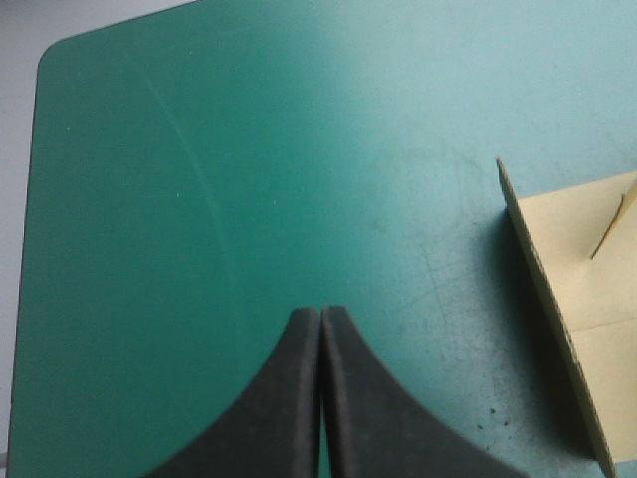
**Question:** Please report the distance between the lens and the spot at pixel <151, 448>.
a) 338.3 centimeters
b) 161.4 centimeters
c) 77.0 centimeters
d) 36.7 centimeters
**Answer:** d)

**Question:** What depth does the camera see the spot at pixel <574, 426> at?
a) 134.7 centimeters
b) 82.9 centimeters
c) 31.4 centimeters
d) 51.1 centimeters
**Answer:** c)

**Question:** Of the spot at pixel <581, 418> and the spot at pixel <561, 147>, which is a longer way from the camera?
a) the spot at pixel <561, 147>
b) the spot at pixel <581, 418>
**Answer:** a)

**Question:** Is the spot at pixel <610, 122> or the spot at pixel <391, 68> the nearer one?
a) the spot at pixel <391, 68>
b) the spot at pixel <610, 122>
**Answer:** b)

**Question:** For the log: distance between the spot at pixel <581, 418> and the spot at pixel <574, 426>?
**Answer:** 0.7 centimeters

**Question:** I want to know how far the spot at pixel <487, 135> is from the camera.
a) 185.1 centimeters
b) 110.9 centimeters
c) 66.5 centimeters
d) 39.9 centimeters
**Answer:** d)

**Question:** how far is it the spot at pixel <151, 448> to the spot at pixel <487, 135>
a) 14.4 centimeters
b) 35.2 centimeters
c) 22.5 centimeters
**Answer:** b)

